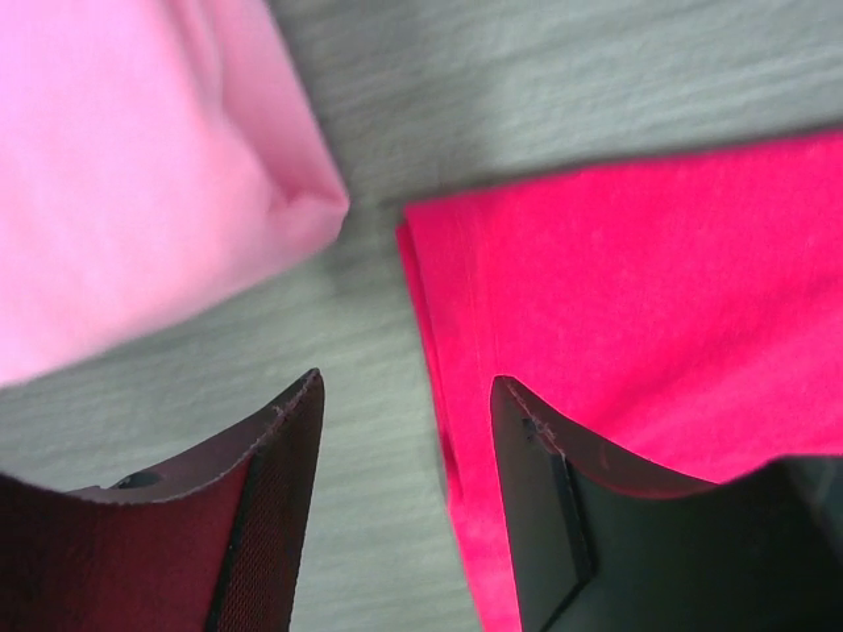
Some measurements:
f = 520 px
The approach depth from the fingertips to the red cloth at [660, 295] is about 0.032m.
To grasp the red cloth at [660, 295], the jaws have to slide right.
